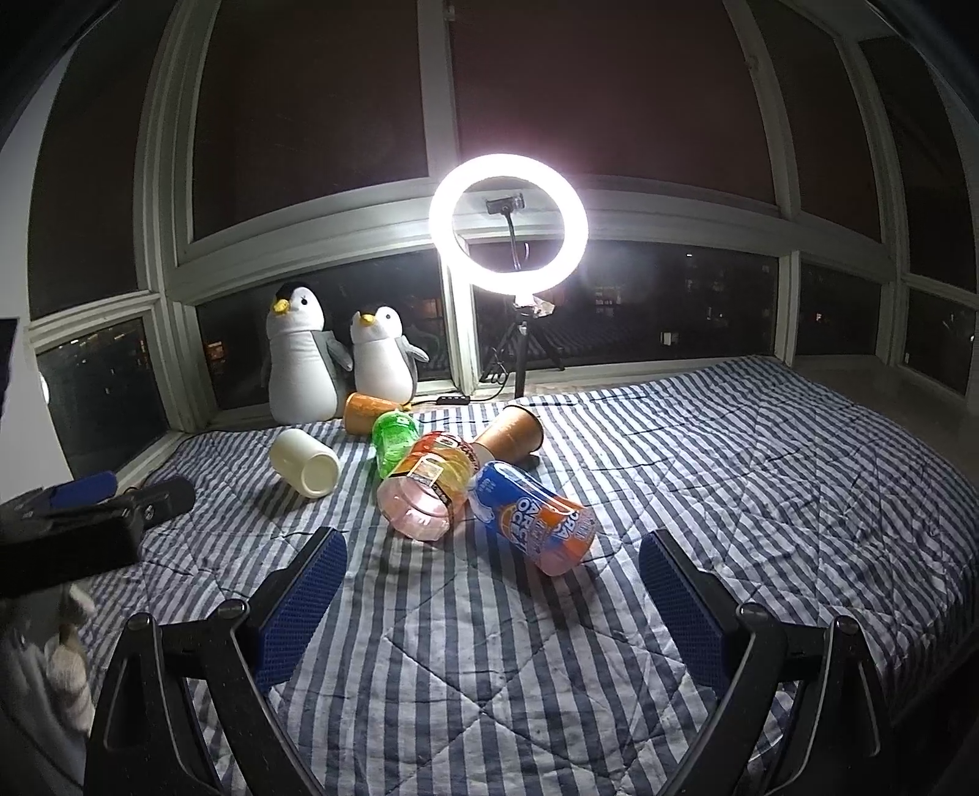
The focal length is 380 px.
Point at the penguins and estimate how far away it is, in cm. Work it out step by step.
Position in the image: (383, 367)
Opposite edges: (354, 359), (424, 352)
Apparent span = √((424 − 354)² + (359 − 352)²) = 70 px
Physical span ≈ 14.2 cm
Depth = focal length × physical span / apparent span = 380 × 14.2 / 70 = 77.1 cm
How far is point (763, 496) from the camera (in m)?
0.361
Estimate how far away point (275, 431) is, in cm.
67.2
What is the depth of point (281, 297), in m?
0.635
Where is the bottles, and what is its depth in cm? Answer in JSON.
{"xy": [520, 512], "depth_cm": 32.7}
